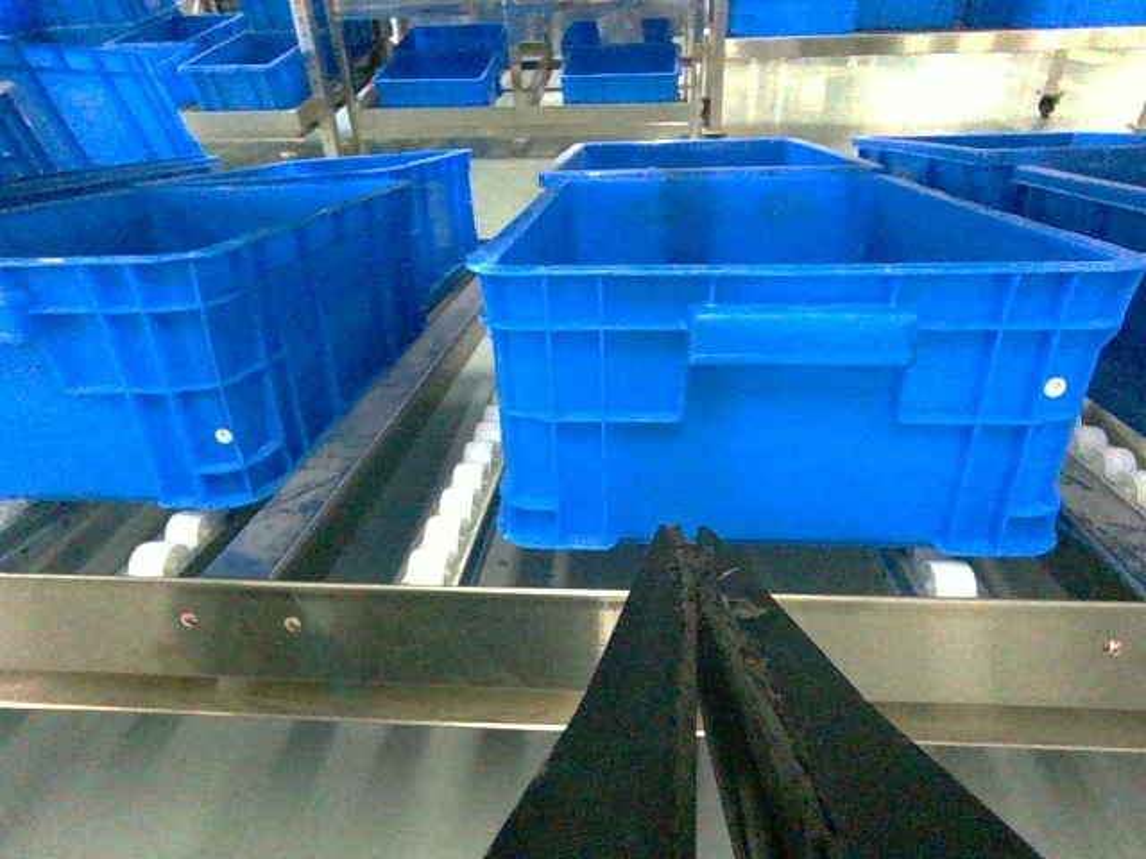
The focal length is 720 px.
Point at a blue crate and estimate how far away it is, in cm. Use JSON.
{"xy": [754, 357], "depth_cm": 33.3}
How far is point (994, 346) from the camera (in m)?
0.340
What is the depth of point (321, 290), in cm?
54.2
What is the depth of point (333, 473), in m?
0.469
